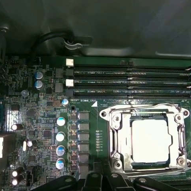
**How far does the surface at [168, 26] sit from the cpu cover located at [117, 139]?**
11 cm

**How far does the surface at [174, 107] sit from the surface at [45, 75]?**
15 cm

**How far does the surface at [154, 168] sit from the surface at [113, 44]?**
13 cm

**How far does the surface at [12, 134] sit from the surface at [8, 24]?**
10 cm

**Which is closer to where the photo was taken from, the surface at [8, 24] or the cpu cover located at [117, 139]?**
the surface at [8, 24]

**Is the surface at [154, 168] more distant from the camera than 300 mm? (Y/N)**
N

